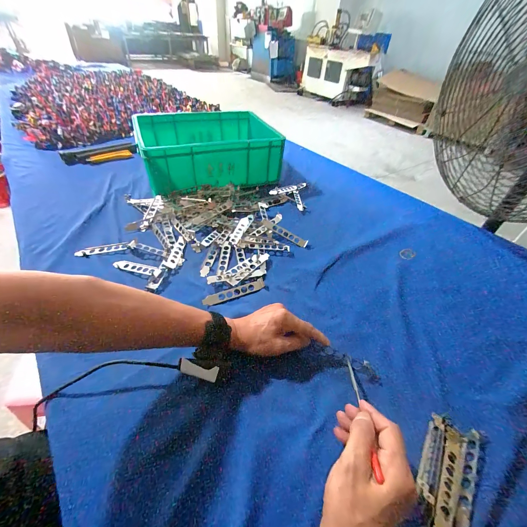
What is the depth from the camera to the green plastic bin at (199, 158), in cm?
81.7
